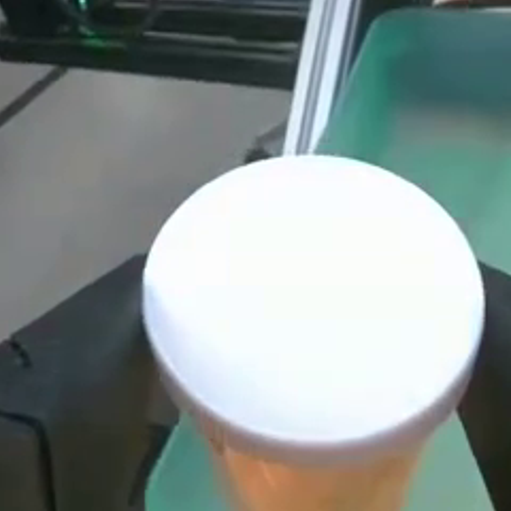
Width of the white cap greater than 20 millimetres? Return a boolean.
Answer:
true
